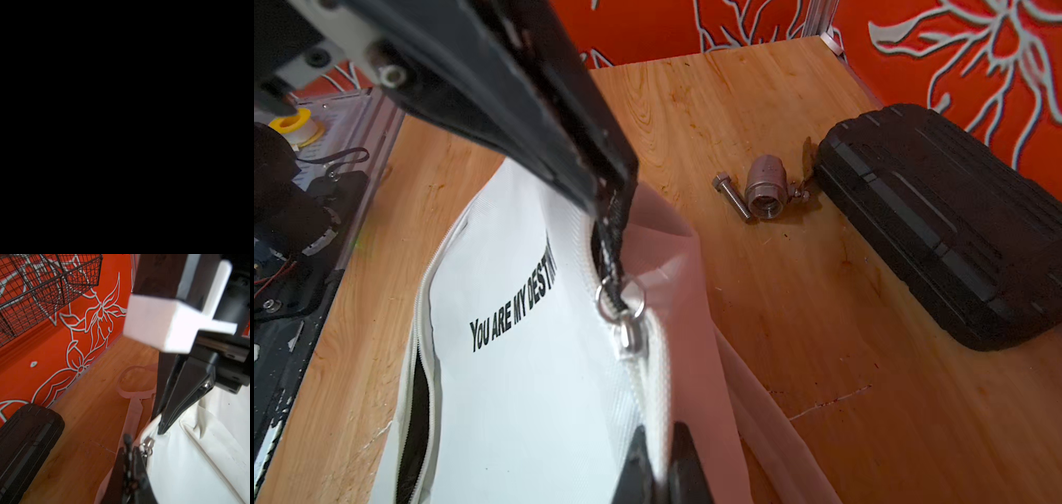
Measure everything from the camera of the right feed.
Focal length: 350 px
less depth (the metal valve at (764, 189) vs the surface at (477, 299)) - The surface at (477, 299).
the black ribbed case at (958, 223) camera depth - 0.307 m.
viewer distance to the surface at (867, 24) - 0.532 m.
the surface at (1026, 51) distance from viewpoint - 0.339 m.
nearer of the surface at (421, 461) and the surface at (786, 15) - The surface at (421, 461).
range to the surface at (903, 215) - 0.322 m.
